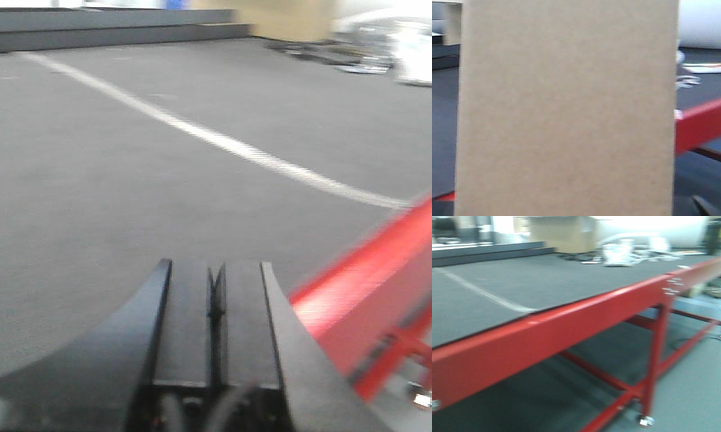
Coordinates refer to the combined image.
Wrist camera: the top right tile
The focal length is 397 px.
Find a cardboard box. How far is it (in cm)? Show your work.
Position in the image: (569, 120)
Opposite edges: (458, 124), (673, 132)
Apparent size = √((673 - 458)² + (132 - 124)²) = 215 px
Physical size ≈ 5.0 cm
Distance = focal length · physical size / apparent size = 397 · 5.0 / 215 = 9.2 cm
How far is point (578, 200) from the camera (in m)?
0.094
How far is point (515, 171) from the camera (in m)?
0.094
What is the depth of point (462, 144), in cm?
9.3
